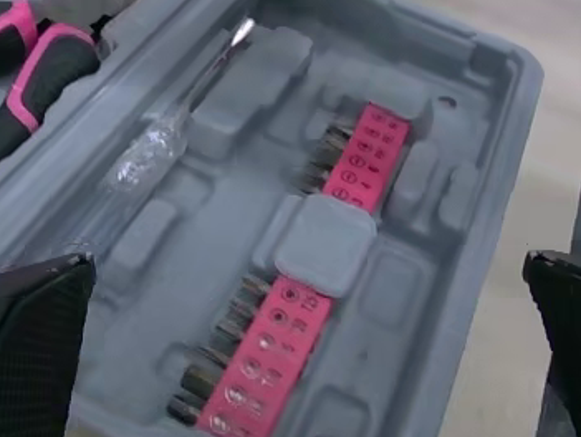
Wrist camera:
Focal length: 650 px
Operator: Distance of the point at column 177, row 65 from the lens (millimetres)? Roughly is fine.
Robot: 217 mm
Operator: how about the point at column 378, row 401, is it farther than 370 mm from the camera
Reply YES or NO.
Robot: NO
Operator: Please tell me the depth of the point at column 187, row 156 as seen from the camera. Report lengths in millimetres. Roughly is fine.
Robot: 201 mm
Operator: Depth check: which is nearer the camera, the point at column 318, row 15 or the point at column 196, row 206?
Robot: the point at column 196, row 206
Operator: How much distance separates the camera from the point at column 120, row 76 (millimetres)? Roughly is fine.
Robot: 209 mm
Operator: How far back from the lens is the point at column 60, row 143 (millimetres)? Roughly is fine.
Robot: 187 mm
